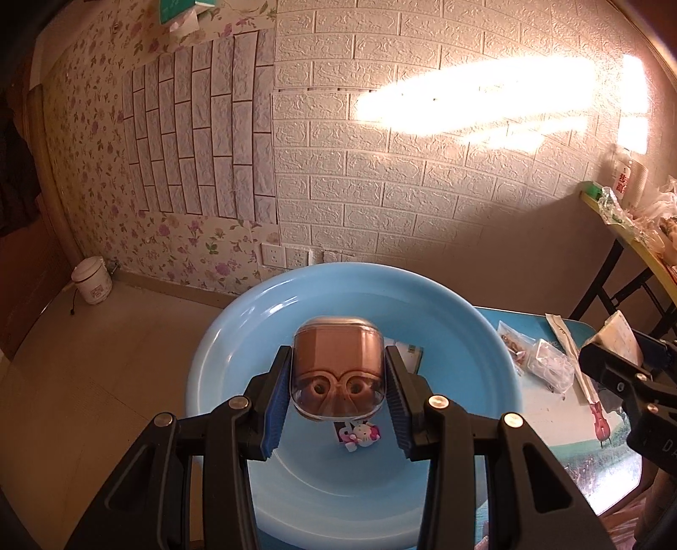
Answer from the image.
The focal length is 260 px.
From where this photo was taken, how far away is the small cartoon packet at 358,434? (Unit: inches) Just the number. 8.0
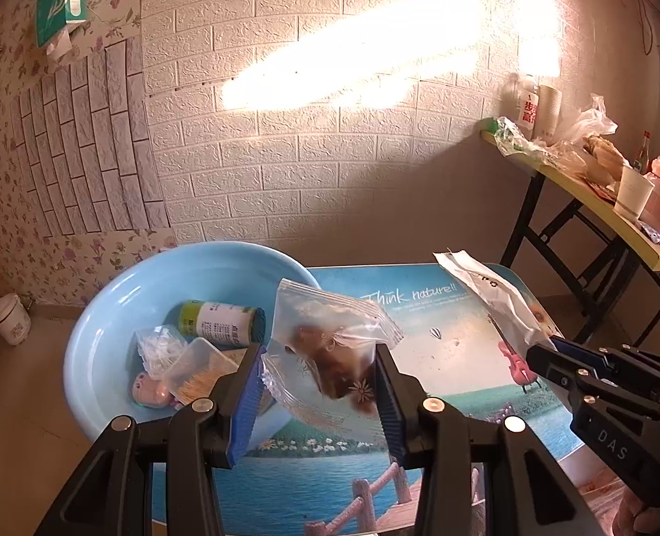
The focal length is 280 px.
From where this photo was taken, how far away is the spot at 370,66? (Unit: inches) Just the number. 21.5
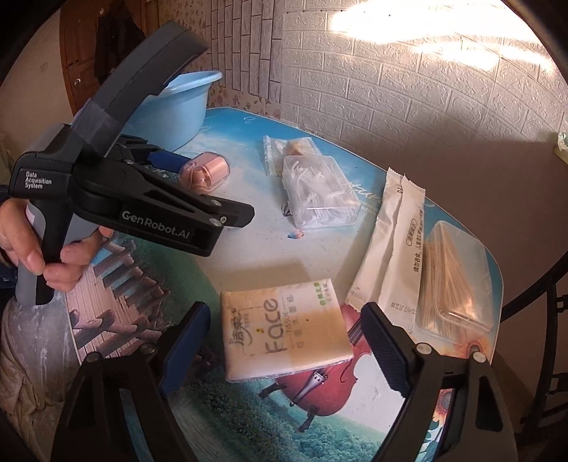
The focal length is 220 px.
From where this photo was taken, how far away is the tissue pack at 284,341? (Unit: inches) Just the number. 3.8
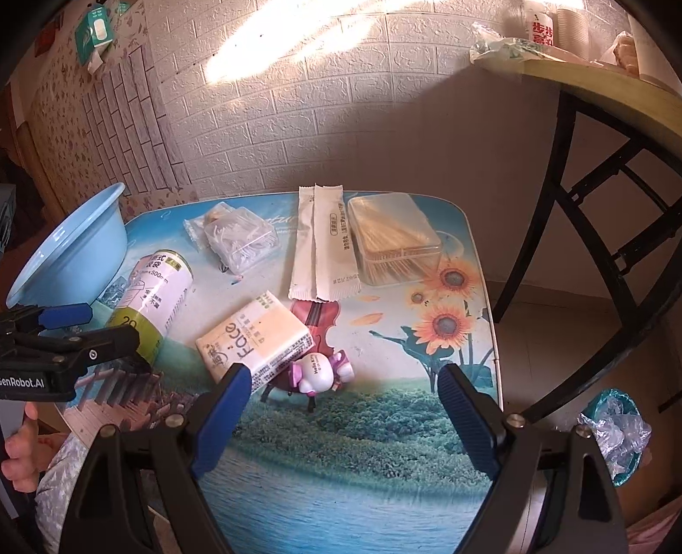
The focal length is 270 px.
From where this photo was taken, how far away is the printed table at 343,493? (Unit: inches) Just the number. 3.8
